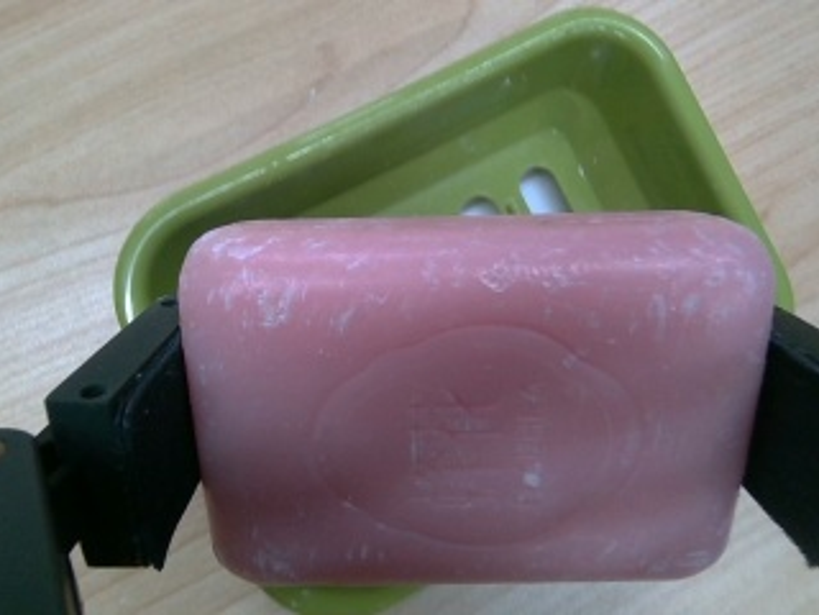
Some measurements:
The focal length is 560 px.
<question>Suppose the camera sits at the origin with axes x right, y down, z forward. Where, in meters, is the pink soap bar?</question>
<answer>(0.010, 0.009, 0.071)</answer>
